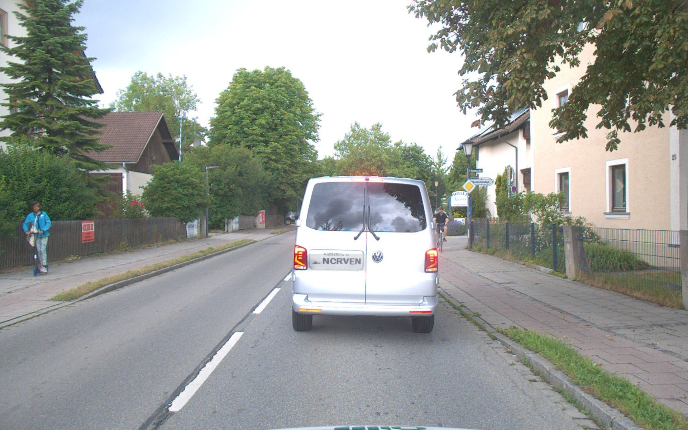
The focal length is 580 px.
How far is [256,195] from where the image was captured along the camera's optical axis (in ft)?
157

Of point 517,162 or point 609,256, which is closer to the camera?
point 609,256

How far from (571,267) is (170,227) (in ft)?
59.5

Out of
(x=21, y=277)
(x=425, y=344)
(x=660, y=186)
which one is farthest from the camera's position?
(x=660, y=186)

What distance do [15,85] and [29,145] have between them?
5426 mm

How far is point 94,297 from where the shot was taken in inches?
414

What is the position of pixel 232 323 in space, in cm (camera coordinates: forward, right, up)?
(806, -163, -148)

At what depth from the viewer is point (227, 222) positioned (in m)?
39.6

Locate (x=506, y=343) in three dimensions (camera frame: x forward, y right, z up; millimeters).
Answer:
(6983, 1891, -1519)

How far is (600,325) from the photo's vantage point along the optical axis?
7.68 metres

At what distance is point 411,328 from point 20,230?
35.0 feet

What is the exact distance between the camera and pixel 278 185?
51.7 meters

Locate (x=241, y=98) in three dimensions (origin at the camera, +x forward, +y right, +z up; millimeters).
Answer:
(52844, -9886, 9866)

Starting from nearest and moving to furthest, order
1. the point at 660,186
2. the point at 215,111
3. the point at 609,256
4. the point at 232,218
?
the point at 609,256 < the point at 660,186 < the point at 232,218 < the point at 215,111

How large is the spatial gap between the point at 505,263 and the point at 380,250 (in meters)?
10.6

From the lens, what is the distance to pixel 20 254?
541 inches

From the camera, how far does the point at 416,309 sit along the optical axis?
6797 mm

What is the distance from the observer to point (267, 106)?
2061 inches

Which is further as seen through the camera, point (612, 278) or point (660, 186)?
point (660, 186)

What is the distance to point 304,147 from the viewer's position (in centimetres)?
5538

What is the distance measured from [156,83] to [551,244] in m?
42.5

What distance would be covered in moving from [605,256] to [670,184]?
8.94ft
